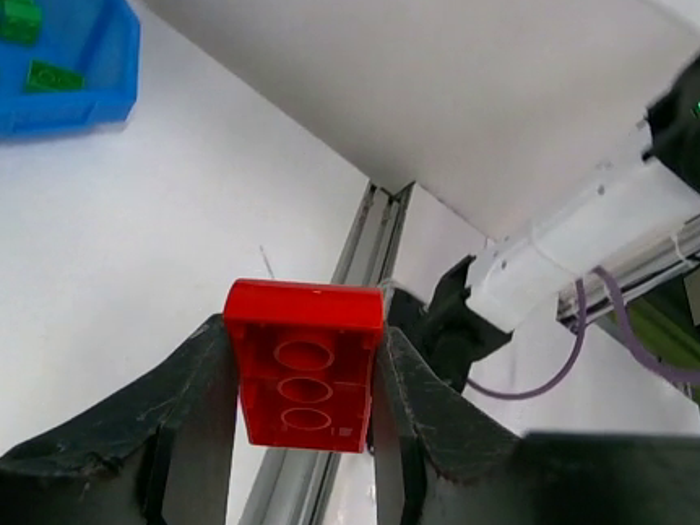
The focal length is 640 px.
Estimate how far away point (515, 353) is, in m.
0.804
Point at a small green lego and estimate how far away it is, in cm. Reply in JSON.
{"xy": [47, 78], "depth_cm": 56.8}
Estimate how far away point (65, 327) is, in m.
0.487
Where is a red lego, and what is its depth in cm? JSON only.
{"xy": [304, 340], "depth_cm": 13.2}
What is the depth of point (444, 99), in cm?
76.8
